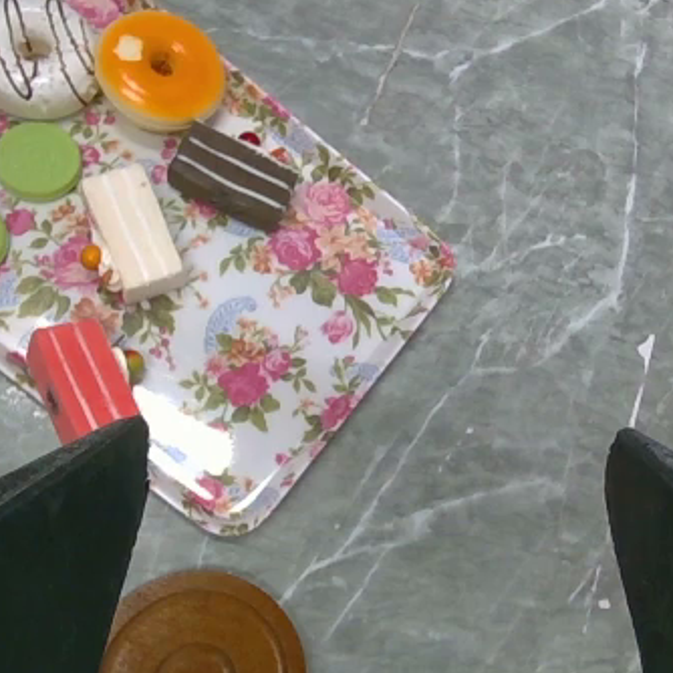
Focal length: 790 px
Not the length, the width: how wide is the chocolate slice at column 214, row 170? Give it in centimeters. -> 3.9 centimeters
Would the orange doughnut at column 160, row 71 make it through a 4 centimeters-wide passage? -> no
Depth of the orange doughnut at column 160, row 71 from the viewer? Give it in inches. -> 17.2 inches
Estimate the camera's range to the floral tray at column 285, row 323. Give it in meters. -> 0.446 meters
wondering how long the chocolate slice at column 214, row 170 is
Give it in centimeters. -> 6.4 centimeters
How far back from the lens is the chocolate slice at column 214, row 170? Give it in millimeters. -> 429 millimeters
